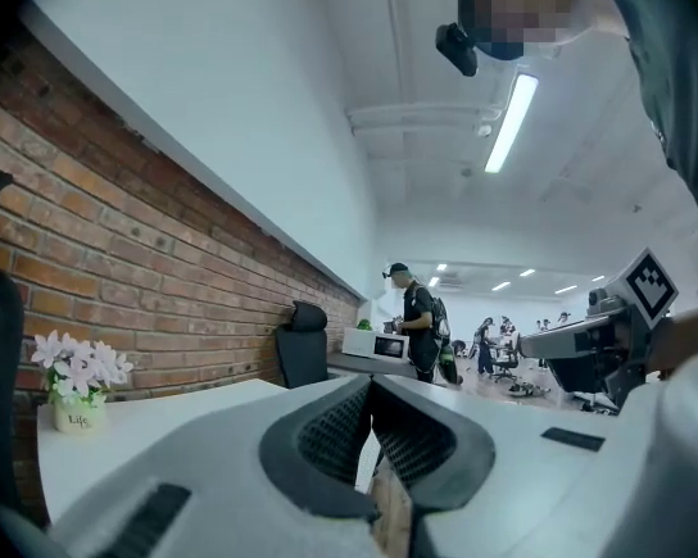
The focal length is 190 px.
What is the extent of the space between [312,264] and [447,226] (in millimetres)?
2469

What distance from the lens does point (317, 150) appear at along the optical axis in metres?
1.076

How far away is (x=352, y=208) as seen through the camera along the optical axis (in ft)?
6.109

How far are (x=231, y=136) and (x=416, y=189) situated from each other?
3001 millimetres

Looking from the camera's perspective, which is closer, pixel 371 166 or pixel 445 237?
pixel 371 166

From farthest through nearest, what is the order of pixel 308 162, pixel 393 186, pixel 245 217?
pixel 393 186 > pixel 308 162 > pixel 245 217

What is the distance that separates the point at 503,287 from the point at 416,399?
5554 millimetres

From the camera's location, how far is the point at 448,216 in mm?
2845

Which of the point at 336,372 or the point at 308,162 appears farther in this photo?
the point at 336,372

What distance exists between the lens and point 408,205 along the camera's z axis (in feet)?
10.137

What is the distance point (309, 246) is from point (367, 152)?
1.842 m

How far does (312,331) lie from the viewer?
123.2 cm

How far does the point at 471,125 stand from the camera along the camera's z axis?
1.283 m

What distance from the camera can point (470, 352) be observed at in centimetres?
440.5

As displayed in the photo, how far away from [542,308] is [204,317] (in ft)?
20.627

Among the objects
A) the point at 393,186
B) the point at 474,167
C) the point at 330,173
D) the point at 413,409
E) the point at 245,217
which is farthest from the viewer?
the point at 393,186

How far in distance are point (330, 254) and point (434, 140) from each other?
1.858 metres

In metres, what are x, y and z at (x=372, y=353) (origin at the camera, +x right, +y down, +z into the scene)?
(0.216, 0.702, 1.736)

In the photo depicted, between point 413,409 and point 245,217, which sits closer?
point 413,409

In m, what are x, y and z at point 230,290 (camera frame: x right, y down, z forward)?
(-0.500, 0.048, 0.755)

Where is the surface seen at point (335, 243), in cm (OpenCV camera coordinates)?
(-10.7, -28.1, 149.9)

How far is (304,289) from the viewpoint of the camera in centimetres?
137.0

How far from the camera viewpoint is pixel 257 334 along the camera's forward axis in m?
0.911
